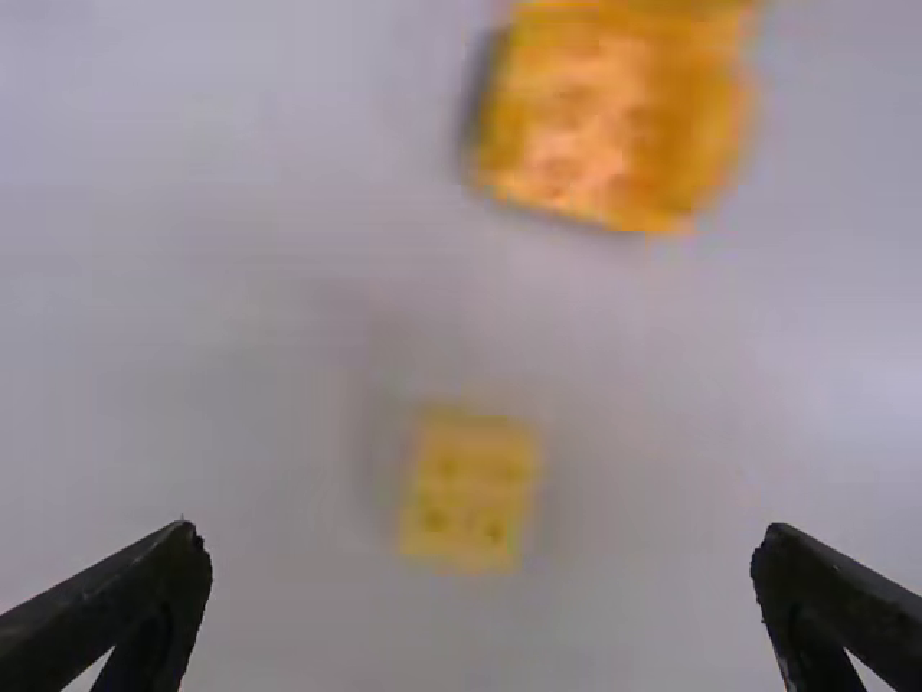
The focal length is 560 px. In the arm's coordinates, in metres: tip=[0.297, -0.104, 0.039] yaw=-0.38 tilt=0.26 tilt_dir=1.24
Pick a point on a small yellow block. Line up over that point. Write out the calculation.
Small yellow block: pixel (471, 492)
Spot straight below the gripper: (478, 438)
Offset right in the picture ≈ -0.002 m
Offset up in the picture ≈ -0.015 m
Picture right, in the arm's axes = (cos(yaw), sin(yaw)) = (cos(-0.38), sin(-0.38)) = (0.929, -0.371)
Picture up, in the arm's axes = (-sin(yaw), cos(yaw)) = (0.371, 0.929)
Move = offset right × picture right + offset up × picture up = -0.002 × (0.929, -0.371) + (-0.015) × (0.371, 0.929) = (-0.007, -0.013) m
New position = tip + move = (0.297, -0.104) + (-0.007, -0.013) = (0.290, -0.117) m
Length of the move = √((-0.007)² + (-0.013)²) = 0.015 m
Lined up to begin with (within 0.02 m)? 0.015 < 0.02, so yes
